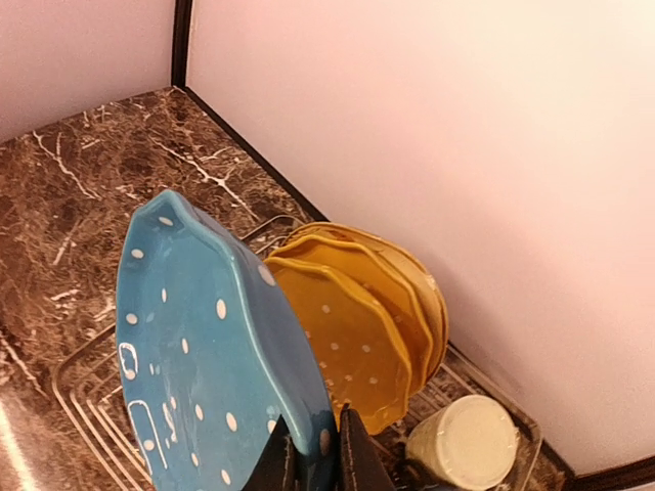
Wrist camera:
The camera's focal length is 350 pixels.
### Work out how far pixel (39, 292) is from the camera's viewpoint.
roughly 35.8 centimeters

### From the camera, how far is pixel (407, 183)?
roughly 45.0 centimeters

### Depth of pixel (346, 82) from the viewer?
roughly 44.9 centimeters

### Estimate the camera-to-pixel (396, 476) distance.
roughly 32.0 centimeters

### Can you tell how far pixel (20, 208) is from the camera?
roughly 42.0 centimeters

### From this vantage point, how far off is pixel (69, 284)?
roughly 37.9 centimeters

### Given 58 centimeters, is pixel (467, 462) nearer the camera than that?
yep

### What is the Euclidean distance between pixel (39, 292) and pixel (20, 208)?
roughly 17.5 centimeters

